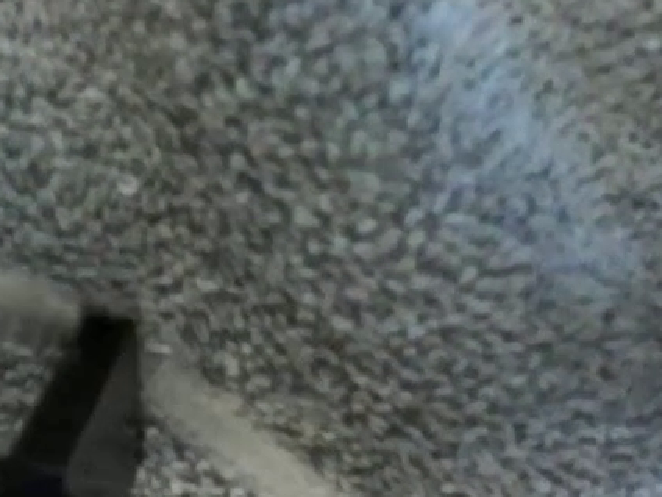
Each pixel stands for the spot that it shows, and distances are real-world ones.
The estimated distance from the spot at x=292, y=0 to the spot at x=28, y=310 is 2.2 in.
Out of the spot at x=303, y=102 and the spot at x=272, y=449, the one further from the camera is the spot at x=272, y=449.
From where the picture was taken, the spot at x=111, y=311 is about 6.0 in away.
